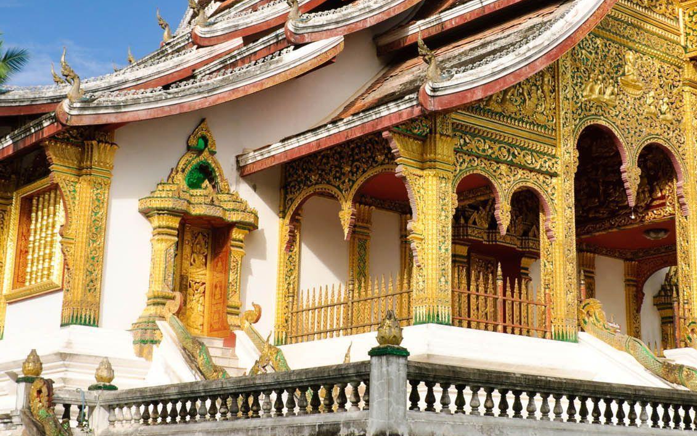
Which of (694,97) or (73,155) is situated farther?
(694,97)

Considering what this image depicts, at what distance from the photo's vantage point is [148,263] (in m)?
12.4

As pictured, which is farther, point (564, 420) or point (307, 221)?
point (307, 221)

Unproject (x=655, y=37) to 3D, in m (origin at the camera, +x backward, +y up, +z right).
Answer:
(-14.70, 2.29, 3.89)

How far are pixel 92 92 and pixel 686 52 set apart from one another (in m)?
7.59

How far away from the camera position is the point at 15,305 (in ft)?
42.4

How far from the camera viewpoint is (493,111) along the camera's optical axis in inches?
490

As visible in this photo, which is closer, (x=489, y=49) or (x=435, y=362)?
(x=435, y=362)

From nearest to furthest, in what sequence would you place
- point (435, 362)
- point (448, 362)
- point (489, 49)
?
point (435, 362)
point (448, 362)
point (489, 49)

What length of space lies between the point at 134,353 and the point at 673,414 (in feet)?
17.4

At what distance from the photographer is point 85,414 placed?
10642mm

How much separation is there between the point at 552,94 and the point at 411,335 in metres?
3.52

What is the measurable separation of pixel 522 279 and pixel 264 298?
374cm

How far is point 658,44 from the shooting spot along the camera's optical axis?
14710mm

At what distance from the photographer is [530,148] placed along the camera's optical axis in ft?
41.9

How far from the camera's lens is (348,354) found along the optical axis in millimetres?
11132

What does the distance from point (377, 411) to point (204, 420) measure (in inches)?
85.7

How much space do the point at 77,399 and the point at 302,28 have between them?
474 cm

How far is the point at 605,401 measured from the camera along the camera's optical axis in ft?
30.6

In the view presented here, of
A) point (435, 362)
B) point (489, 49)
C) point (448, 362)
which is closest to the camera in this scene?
point (435, 362)

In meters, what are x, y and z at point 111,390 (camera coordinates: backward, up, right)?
(-10.53, -1.51, -2.08)

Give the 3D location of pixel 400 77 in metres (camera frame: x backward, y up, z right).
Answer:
(-13.64, 1.64, 0.60)

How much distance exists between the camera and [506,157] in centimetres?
1250
